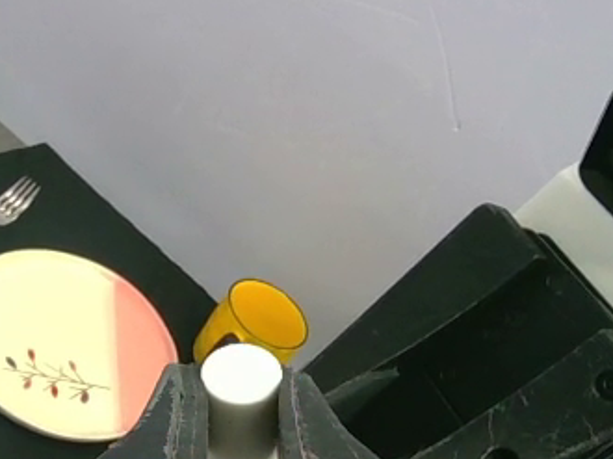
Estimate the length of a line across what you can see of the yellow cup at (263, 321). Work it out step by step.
Actual span ≈ 9.5 cm
Endpoints: (209, 320), (306, 322)
Apparent span = sqrt((306 - 209)^2 + (322 - 320)^2) = 97 px
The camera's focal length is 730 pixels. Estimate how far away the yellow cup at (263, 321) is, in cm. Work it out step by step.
Depth = focal length * actual span / apparent span = 730 * 9.5 / 97 = 71.5 cm
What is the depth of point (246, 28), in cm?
71.8
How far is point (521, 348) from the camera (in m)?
0.20
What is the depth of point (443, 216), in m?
0.71
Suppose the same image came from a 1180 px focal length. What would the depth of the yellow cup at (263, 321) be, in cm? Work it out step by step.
Depth = focal length * actual span / apparent span = 1180 * 9.5 / 97 = 115.6 cm
